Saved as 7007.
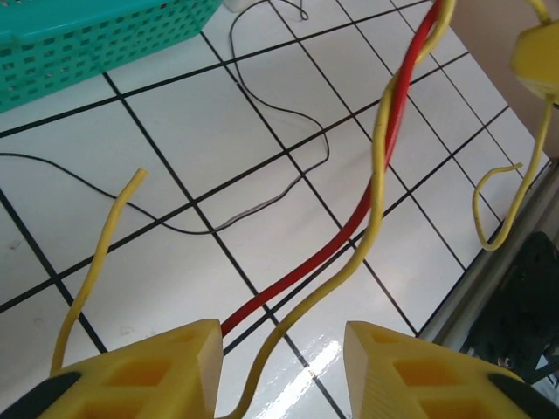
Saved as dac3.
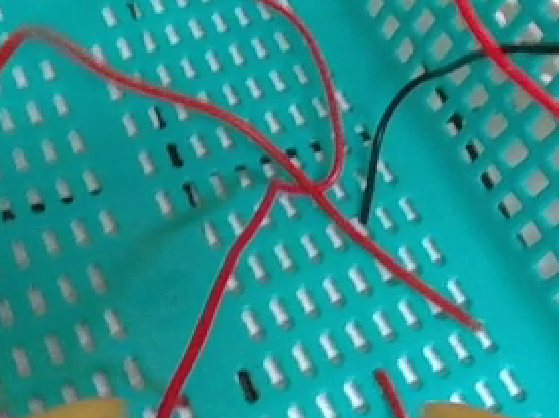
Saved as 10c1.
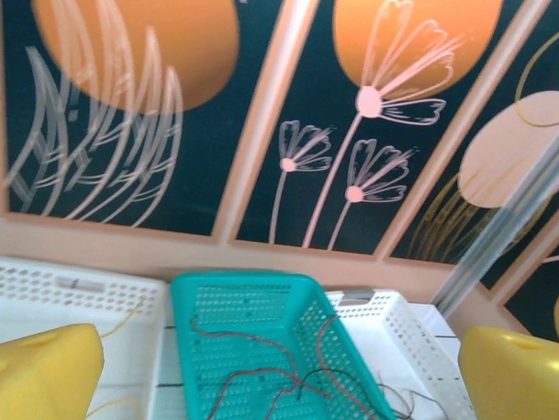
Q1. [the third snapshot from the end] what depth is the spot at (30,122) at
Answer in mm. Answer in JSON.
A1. {"estimate_mm": 231}

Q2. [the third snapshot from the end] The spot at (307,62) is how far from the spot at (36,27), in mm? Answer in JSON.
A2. {"estimate_mm": 262}

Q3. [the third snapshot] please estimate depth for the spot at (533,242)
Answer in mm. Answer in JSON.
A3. {"estimate_mm": 759}

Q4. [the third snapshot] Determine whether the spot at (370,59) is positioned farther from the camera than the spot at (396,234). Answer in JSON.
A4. {"estimate": false}

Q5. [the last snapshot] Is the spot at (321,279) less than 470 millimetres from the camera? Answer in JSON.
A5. {"estimate": false}

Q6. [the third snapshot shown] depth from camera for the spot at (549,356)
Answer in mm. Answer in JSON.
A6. {"estimate_mm": 74}

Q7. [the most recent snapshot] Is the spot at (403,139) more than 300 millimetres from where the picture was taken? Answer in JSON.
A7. {"estimate": true}

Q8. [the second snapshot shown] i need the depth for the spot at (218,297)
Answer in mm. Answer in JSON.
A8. {"estimate_mm": 234}

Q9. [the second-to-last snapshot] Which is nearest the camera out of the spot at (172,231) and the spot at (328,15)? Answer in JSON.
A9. {"estimate": "spot at (172,231)"}

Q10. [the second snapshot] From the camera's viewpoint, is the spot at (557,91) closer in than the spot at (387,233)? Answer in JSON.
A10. {"estimate": true}

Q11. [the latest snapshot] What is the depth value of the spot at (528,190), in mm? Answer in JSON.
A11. {"estimate_mm": 760}

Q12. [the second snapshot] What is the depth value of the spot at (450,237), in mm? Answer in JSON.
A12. {"estimate_mm": 253}

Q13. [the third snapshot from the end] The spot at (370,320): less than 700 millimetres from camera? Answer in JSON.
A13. {"estimate": true}

